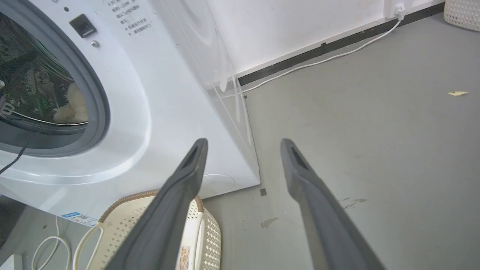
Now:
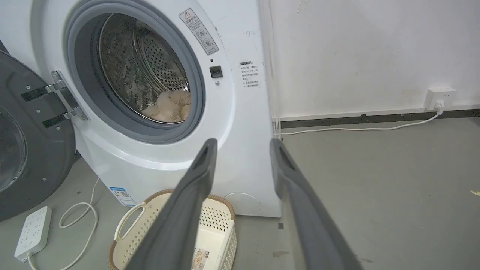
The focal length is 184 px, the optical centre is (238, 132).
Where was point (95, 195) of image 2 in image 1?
[59, 225]
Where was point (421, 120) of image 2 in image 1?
[384, 32]
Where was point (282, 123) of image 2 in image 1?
[240, 79]
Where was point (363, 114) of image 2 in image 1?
[323, 43]
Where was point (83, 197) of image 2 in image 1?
[50, 231]
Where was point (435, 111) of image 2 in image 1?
[396, 18]
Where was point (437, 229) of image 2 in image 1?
[425, 144]
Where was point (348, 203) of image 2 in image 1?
[328, 145]
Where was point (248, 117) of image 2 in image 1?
[162, 81]
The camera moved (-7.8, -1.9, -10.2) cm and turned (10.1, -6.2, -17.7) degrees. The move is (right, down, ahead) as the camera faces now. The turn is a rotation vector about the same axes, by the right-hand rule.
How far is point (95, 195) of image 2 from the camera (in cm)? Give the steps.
Match in image 1: (59, 225)
Lens distortion: too large to triangulate
Depth by eye ≈ 85.0 cm
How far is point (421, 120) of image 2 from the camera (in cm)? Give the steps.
Match in image 1: (384, 32)
Lens distortion: too large to triangulate
Depth by eye ≈ 81.3 cm
